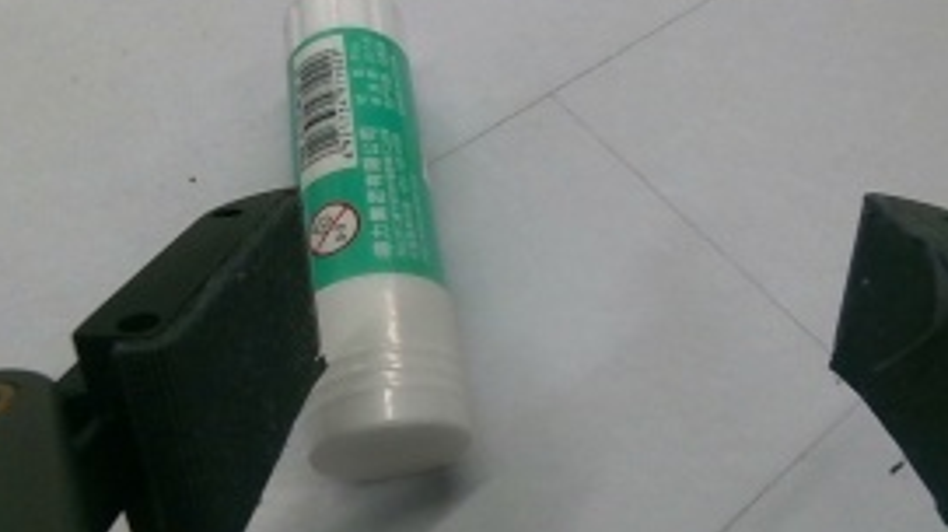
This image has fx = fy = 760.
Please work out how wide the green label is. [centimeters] The estimated width of the green label is 2.0 cm.
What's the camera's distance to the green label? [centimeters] Along the camera's viewing axis, the green label is 13.1 cm out.
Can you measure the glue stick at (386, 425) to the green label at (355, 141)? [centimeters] The distance from the glue stick at (386, 425) to the green label at (355, 141) is 5.2 cm.
